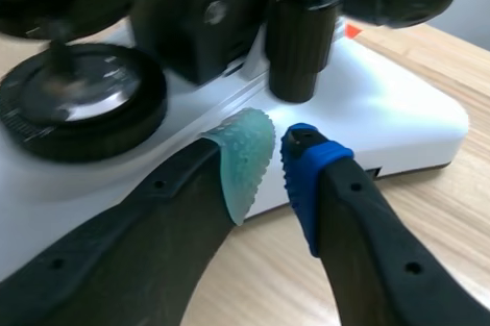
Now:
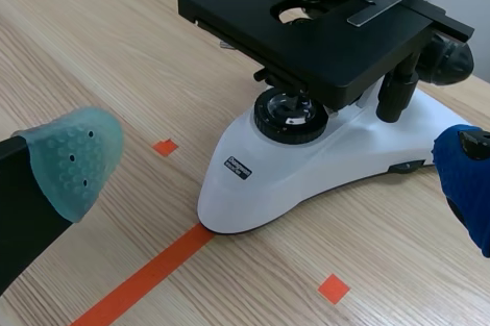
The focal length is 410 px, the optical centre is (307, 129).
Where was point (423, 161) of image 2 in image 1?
[378, 171]
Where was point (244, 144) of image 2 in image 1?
out of view
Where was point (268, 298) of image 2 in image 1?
out of view
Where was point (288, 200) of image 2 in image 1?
hidden
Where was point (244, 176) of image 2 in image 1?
out of view
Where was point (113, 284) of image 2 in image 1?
out of view
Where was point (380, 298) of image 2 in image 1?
out of view
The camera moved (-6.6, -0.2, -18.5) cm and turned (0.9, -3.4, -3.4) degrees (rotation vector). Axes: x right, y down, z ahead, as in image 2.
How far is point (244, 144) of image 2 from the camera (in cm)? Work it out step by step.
Same point in image 1: out of view, so can't triangulate
Depth ≈ 34.7 cm
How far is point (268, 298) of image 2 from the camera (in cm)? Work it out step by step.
Same point in image 1: out of view, so can't triangulate
Depth ≈ 32.2 cm
